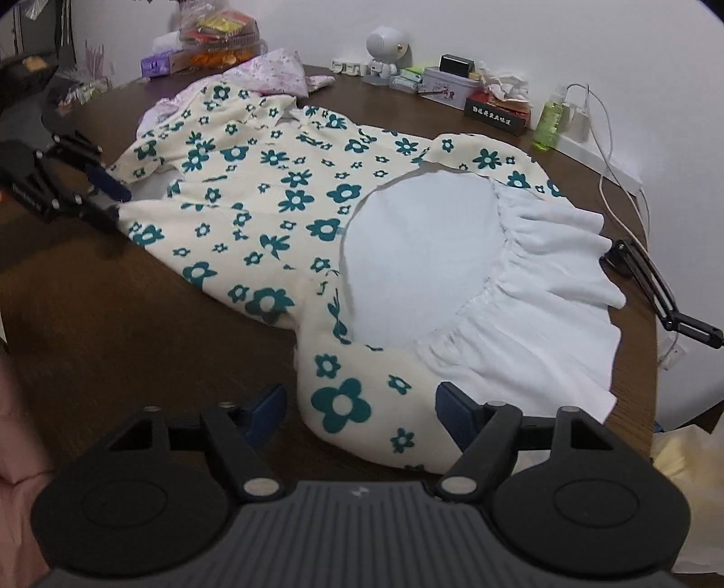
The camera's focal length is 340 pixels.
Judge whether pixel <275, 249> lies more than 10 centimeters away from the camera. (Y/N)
Y
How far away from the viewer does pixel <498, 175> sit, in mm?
342 millimeters
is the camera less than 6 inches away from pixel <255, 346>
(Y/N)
N
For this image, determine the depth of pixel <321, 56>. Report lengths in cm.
66.2 centimeters
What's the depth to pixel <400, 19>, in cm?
50.7 centimeters
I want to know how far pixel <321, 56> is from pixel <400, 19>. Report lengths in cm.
24.0 centimeters
